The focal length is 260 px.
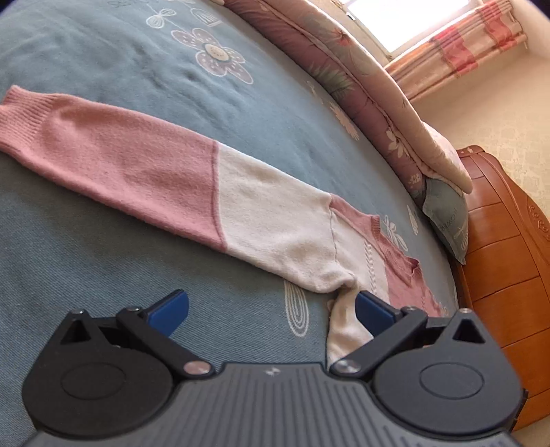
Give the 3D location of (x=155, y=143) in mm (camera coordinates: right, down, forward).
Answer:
(-101, -77, 196)

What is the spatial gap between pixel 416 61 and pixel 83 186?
2594mm

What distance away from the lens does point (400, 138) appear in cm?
88.6

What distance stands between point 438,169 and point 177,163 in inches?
43.52

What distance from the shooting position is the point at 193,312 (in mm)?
168

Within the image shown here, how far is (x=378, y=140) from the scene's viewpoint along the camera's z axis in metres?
0.865

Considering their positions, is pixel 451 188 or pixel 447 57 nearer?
pixel 451 188

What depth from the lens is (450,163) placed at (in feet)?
2.942

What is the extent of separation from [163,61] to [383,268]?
474mm

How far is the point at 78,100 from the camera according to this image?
0.151m

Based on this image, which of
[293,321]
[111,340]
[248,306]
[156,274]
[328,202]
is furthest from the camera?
[328,202]

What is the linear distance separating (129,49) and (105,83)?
3.51 inches

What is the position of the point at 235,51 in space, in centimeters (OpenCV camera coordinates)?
(-7.4, -36.7, 42.3)

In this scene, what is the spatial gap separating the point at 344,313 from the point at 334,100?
77.8 cm

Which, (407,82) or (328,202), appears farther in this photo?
(407,82)

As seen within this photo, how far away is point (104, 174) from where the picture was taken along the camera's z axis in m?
0.153

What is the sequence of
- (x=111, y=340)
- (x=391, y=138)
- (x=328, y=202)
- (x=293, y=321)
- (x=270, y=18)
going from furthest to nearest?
(x=391, y=138), (x=270, y=18), (x=328, y=202), (x=293, y=321), (x=111, y=340)

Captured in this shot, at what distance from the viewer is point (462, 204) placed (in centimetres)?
95.3

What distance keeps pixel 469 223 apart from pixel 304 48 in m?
1.192

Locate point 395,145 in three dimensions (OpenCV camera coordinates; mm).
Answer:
(485, -338, 881)

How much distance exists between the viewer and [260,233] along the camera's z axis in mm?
238

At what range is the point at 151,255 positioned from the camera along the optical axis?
16.4 cm
